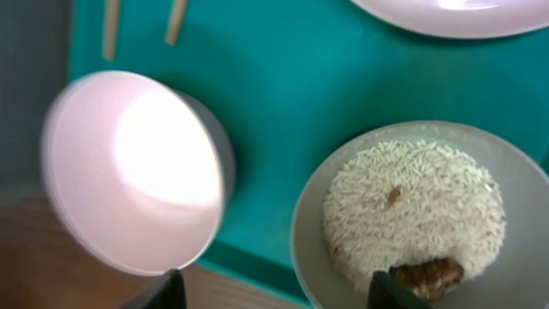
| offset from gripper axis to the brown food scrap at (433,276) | right by 8cm / down by 6cm |
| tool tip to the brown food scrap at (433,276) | 12cm |
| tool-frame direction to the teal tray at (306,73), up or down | up |
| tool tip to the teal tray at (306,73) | 14cm |
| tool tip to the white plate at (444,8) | 16cm |
